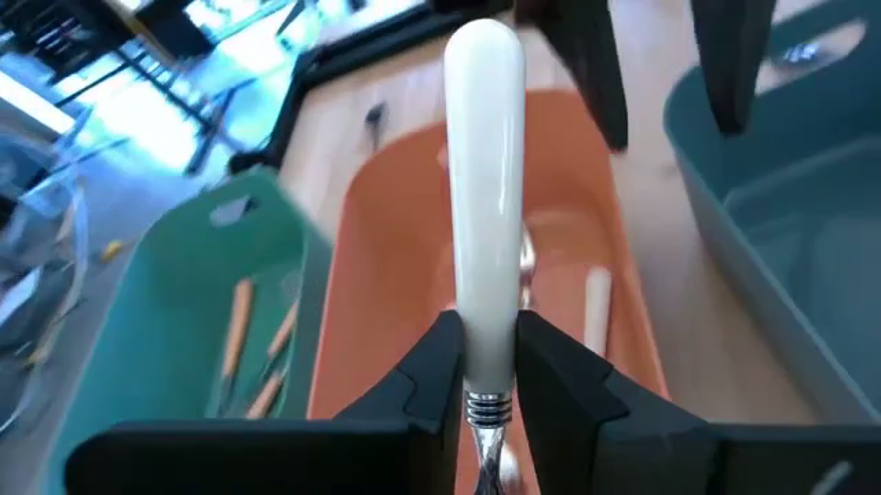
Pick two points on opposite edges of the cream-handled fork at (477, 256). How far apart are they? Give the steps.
Actual span: about 1.4 cm
Edge pixels: (454, 258), (520, 255)
Span in the image = sqrt((520 - 454)^2 + (258 - 255)^2) = 66 px
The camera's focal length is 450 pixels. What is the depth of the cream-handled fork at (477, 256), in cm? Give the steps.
Distance = focal length * actual span / span in the image = 450 * 1.4 / 66 = 9.5 cm
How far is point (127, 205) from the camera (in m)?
2.71
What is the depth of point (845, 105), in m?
0.27
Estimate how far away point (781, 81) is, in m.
0.26
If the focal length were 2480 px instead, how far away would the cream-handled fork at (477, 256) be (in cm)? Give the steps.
Distance = focal length * actual span / span in the image = 2480 * 1.4 / 66 = 52.6 cm
